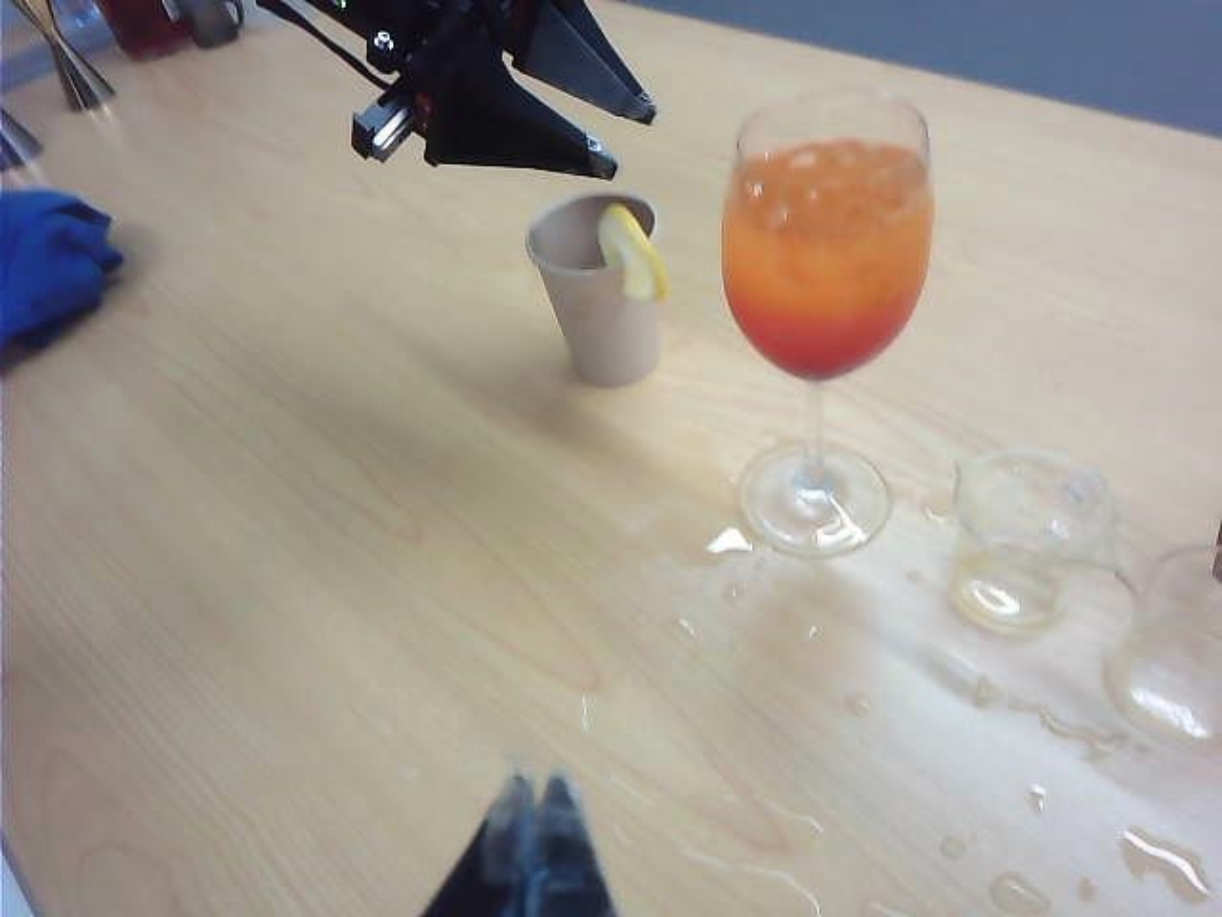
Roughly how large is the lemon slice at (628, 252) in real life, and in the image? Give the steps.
Real size ≈ 5.2 cm
Edge pixels: (604, 213), (658, 299)
Size in pixels = √((658 − 604)² + (299 − 213)²) = 102 px
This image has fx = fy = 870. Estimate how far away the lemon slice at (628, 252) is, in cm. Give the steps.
Distance from the camera = focal length × real size ÷ size in pixels = 870 × 5.2 ÷ 102 = 44.4 cm
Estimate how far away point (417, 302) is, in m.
0.61
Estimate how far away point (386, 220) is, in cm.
69.0
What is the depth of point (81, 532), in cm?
50.7
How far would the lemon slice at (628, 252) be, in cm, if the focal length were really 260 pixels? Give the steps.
Distance from the camera = focal length × real size ÷ size in pixels = 260 × 5.2 ÷ 102 = 13.3 cm
